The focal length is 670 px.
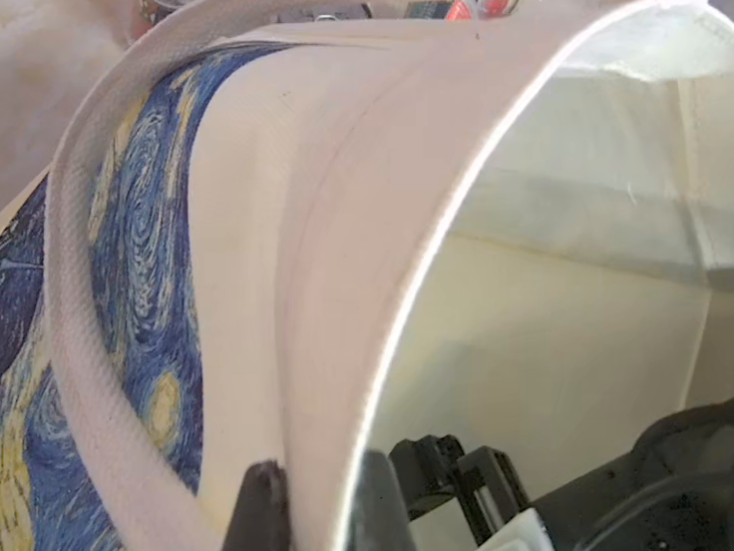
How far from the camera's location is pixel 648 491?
0.768 ft

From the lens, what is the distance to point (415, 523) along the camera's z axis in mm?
276

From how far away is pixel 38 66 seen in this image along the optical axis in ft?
1.47

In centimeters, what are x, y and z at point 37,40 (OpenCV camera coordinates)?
(-24.5, -16.2, 45.3)

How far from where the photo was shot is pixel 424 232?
0.280ft

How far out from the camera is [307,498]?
0.275ft

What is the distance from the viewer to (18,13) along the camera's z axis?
0.45 meters

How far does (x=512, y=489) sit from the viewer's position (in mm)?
275

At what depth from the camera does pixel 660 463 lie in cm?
24.1

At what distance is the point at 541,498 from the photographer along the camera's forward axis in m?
0.26
